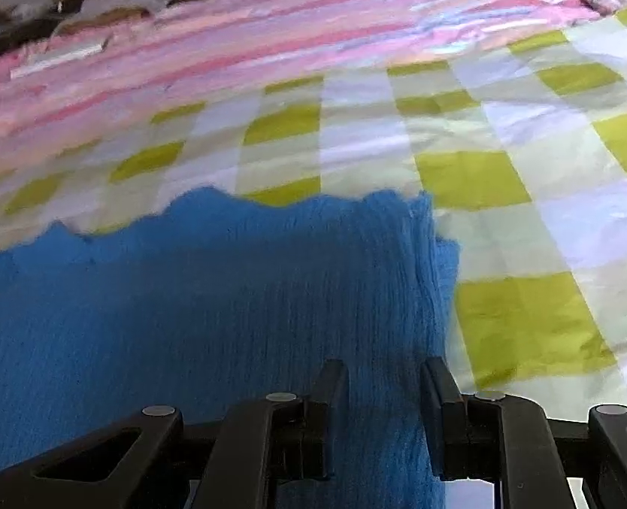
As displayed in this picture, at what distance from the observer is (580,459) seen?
0.081m

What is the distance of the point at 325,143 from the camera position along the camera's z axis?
1.205 ft

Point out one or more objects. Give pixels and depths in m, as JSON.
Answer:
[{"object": "blue knit garment", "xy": [143, 319], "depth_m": 0.229}, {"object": "checked sheet", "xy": [610, 244], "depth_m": 0.233}]

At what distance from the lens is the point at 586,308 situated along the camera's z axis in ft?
0.689

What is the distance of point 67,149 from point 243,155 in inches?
10.28

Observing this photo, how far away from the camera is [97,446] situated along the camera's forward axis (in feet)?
0.263

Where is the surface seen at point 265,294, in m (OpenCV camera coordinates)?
(-0.019, 0.016, 0.221)

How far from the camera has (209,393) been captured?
6.75 inches

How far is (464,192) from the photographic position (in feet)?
0.960

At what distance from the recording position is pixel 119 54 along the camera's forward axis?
0.874 meters

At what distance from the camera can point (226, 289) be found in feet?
0.758

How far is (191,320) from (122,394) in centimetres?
4.9

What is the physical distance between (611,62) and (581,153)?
160 mm

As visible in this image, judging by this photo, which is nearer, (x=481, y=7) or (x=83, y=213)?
(x=83, y=213)

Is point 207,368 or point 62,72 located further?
point 62,72

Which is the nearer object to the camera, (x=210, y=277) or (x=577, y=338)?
(x=577, y=338)

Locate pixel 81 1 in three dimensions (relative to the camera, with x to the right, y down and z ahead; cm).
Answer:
(-76.1, -78.8, 155.2)

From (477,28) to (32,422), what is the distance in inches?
21.12
